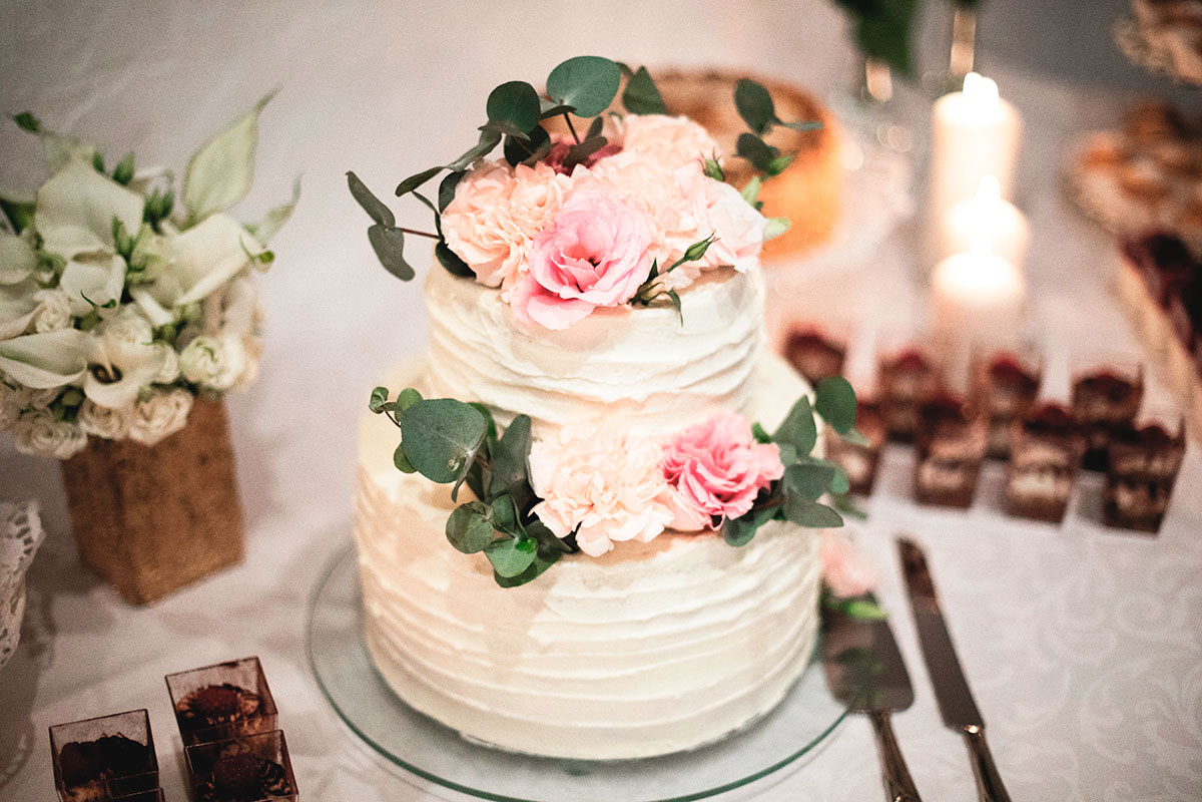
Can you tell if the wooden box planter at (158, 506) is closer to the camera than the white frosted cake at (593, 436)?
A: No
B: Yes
A: No
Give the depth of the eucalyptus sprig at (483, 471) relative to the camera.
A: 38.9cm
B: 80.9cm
B: 80.9cm
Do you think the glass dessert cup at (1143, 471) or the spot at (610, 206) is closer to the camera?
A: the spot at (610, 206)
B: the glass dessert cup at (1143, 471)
A: the spot at (610, 206)
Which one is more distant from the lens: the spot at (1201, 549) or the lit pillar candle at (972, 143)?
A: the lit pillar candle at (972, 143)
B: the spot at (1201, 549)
A: the lit pillar candle at (972, 143)
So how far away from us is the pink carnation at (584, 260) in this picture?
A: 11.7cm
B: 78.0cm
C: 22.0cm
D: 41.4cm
B: 78.0cm
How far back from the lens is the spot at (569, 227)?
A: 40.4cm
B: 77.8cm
B: 77.8cm
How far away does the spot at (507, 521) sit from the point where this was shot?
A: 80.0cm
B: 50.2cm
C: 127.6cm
A: 80.0cm
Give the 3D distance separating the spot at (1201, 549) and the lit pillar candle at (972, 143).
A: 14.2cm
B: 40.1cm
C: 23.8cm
B: 40.1cm
